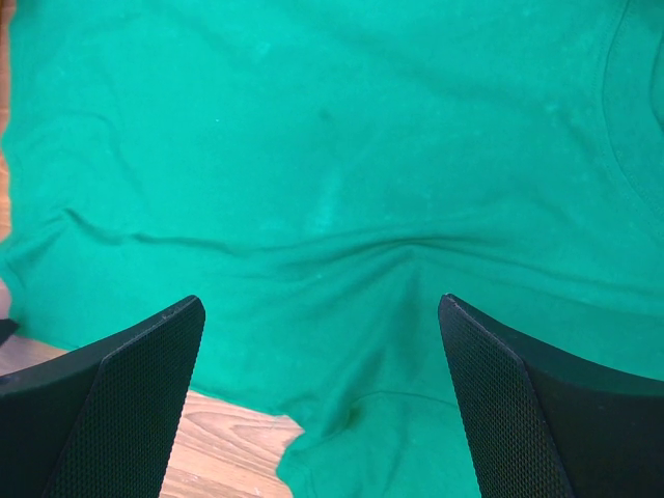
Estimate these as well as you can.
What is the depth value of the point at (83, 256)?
Somewhere near 14.3 in.

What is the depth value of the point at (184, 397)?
Somewhere near 5.1 in.

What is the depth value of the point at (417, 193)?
Somewhere near 9.4 in.

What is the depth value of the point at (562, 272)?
Somewhere near 8.1 in.

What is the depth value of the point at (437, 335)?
Somewhere near 9.2 in.

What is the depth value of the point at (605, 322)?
Somewhere near 7.8 in.

